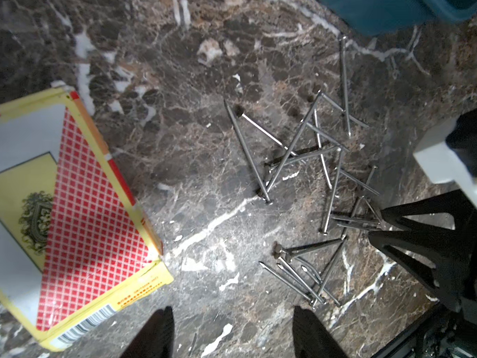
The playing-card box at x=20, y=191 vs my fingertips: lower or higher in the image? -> Higher
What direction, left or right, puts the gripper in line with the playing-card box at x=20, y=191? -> Left
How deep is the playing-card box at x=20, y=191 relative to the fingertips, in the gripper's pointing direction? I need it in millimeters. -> Approx. 24 millimeters
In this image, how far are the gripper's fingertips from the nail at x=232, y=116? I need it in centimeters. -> Approx. 11.1 centimeters
